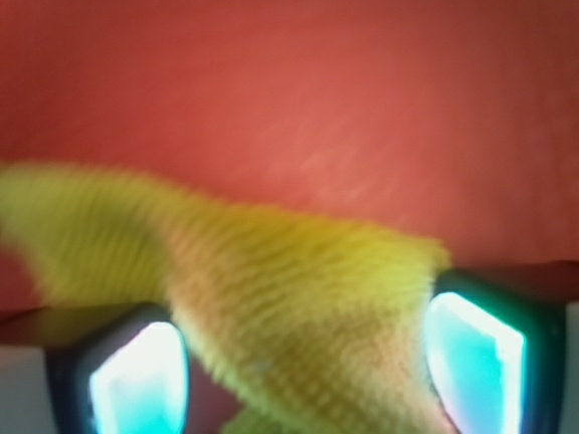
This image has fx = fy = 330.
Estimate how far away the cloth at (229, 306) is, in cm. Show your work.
Physical size ≈ 10.1 cm
Opposite edges: (27, 262), (419, 348)
Size in pixels = √((419 - 27)² + (348 - 262)²) = 401 px
Distance from the camera = focal length × physical size / size in pixels = 330 × 10.1 / 401 = 8.3 cm
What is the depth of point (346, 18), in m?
0.09
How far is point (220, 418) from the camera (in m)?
0.08
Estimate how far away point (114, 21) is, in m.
0.09
